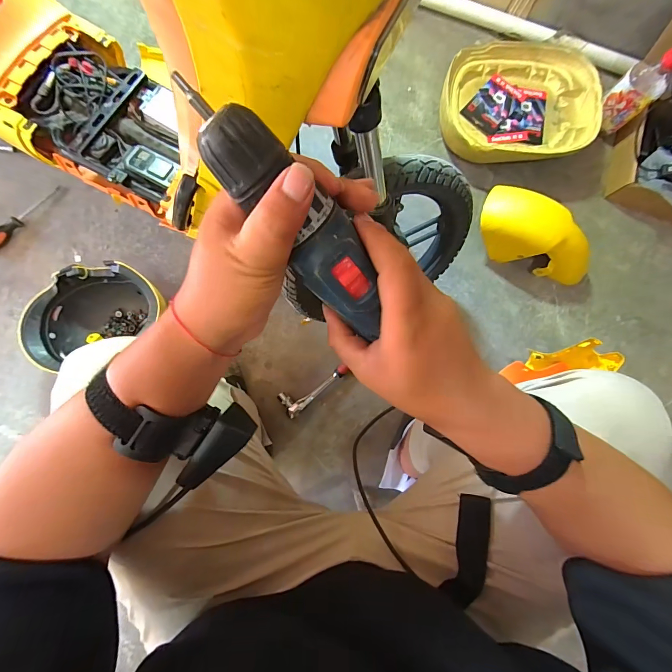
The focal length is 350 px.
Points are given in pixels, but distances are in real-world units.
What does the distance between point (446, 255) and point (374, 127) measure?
1.370ft

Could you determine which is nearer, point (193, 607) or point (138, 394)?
point (138, 394)

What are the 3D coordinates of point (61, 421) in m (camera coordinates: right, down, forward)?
(-0.187, 0.058, 0.238)

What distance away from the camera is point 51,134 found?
62.1 centimetres

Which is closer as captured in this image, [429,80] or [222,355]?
[222,355]

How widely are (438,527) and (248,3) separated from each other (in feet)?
1.63

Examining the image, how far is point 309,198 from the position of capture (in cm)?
18.2

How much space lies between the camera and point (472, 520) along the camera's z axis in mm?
379

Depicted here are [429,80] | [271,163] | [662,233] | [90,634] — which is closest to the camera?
[271,163]

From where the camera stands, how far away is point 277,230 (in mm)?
180

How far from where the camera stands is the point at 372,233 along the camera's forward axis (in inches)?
8.41

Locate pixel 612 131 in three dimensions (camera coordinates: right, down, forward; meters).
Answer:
(0.755, -0.558, 0.952)

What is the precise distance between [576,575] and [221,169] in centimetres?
37.1

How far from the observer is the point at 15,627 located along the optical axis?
0.20m

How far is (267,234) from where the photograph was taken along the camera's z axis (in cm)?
18.0

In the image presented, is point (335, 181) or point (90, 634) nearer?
point (335, 181)

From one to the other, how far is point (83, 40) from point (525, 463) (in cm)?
93.8

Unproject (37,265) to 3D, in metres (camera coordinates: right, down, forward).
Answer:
(-0.693, -0.164, 0.810)

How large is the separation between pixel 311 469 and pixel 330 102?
714mm

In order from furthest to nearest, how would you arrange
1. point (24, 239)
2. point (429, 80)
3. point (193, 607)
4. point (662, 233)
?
point (662, 233), point (429, 80), point (24, 239), point (193, 607)

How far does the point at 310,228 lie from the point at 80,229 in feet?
2.97

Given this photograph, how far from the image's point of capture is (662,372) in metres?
0.93

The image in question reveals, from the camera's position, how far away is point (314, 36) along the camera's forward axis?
24.0cm
